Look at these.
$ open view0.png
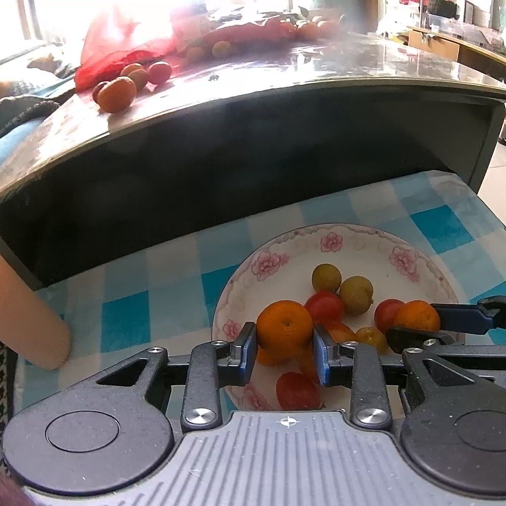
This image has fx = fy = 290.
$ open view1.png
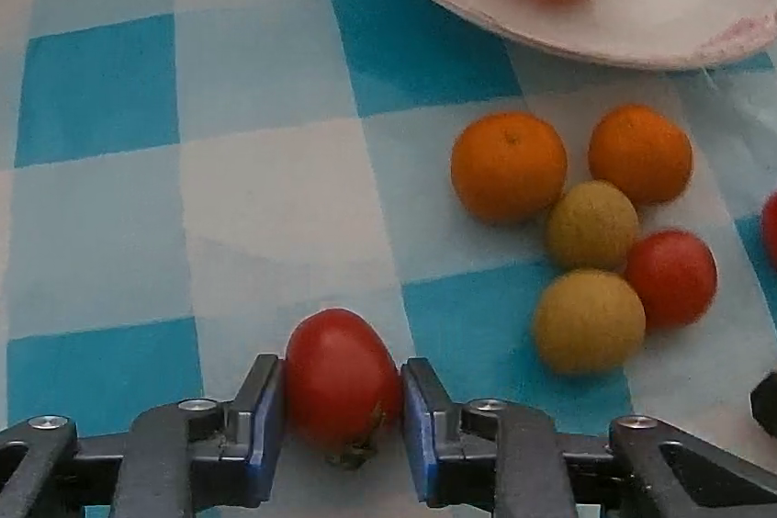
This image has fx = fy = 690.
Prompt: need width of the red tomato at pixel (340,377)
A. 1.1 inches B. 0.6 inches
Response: A.

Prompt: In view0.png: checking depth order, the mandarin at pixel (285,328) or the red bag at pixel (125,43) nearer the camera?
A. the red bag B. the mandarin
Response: B.

